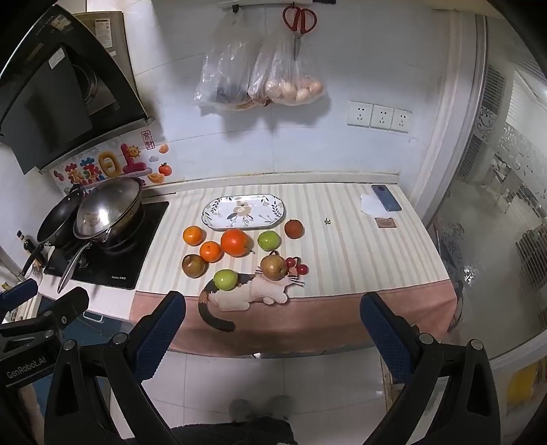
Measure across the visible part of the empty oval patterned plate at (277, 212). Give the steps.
True size ≈ 28.7 cm
Edge pixels: (201, 215), (285, 210)
Size in pixels = √((285 - 201)² + (215 - 210)²) = 84 px
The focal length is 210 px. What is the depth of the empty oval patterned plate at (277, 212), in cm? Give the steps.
Depth = focal length · true size / size in pixels = 210 · 28.7 / 84 = 71.8 cm
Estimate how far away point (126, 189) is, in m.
0.608
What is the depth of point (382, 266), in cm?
55.0
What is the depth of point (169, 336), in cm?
8.9
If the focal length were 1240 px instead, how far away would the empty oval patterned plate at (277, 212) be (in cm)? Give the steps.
Depth = focal length · true size / size in pixels = 1240 · 28.7 / 84 = 423.7 cm
